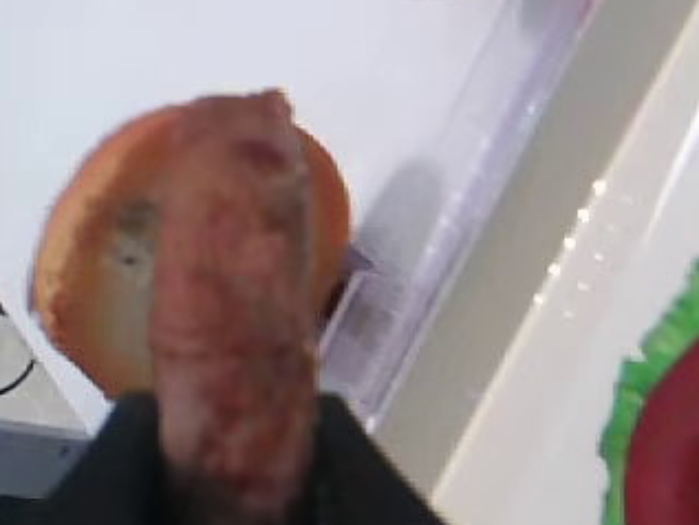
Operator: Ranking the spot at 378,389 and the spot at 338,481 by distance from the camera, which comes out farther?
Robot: The spot at 378,389.
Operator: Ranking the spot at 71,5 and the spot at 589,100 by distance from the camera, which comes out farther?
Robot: The spot at 71,5.
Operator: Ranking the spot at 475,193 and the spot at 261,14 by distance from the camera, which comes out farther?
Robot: The spot at 261,14.
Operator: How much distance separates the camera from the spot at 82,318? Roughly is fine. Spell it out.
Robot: Two hundred eighty millimetres.
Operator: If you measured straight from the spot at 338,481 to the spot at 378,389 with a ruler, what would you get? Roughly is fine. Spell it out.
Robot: One hundred ninety-four millimetres.
